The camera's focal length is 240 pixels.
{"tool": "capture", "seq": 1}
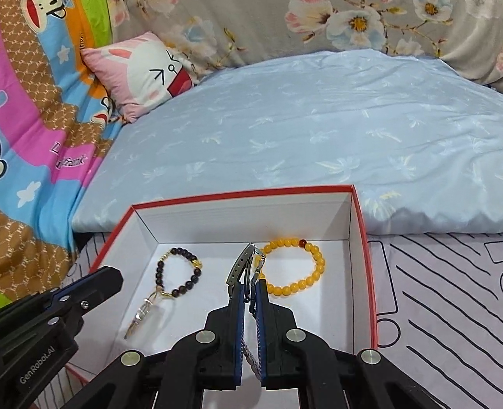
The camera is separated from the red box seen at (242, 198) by 0.213 m.
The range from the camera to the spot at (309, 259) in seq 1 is 0.215 m.
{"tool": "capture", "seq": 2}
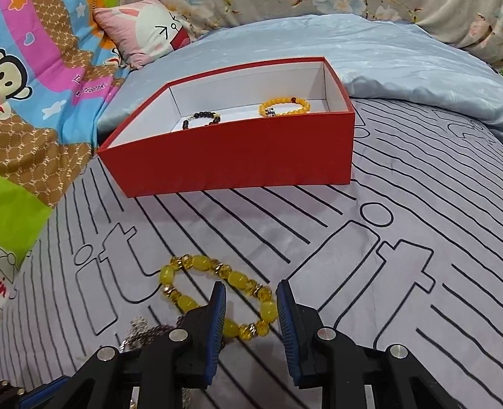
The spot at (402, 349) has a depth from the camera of 0.060 m.
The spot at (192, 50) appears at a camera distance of 0.680 m.
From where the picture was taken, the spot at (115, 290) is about 0.163 m away.
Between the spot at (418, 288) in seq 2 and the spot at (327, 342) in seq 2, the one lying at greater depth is the spot at (418, 288) in seq 2.
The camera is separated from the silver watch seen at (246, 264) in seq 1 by 0.137 m.
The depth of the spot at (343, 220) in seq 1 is 0.205 m.
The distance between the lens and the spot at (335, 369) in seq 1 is 0.056 m.
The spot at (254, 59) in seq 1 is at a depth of 0.836 m.
